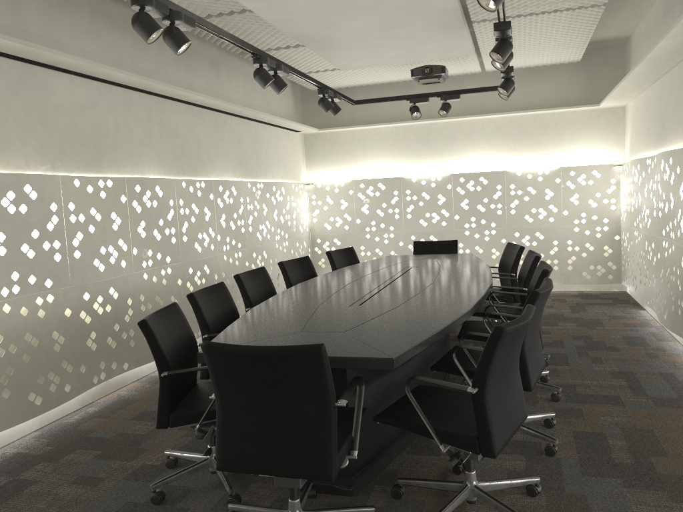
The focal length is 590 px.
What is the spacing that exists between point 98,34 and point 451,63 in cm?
347

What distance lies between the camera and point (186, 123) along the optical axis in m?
4.84

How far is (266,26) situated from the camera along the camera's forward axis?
442 cm

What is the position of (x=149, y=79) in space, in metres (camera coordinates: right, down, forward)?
(-1.27, -1.16, 3.90)

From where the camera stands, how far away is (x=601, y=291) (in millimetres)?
6639

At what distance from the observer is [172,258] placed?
451cm

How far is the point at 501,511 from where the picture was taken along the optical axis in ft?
6.85

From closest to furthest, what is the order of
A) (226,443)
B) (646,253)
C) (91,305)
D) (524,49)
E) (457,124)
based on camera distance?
(226,443)
(91,305)
(646,253)
(524,49)
(457,124)

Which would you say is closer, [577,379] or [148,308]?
[577,379]

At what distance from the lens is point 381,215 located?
7.30 metres

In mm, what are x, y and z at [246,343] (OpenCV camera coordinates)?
(-363, 335, 2261)

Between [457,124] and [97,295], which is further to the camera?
[457,124]

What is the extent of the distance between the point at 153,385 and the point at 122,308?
564 millimetres

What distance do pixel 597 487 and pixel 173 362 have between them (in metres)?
1.77

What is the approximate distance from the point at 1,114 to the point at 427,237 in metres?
4.83

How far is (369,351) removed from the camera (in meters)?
2.06

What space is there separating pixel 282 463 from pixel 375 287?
1.71 metres

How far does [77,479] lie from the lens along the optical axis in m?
2.65

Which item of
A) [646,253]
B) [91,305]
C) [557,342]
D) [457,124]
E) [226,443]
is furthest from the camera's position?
[457,124]

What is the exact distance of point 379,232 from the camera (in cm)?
721

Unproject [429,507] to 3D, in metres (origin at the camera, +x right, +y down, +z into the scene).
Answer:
(0.33, 0.96, 2.25)

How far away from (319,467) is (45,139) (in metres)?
2.61

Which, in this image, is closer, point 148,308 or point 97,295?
point 97,295
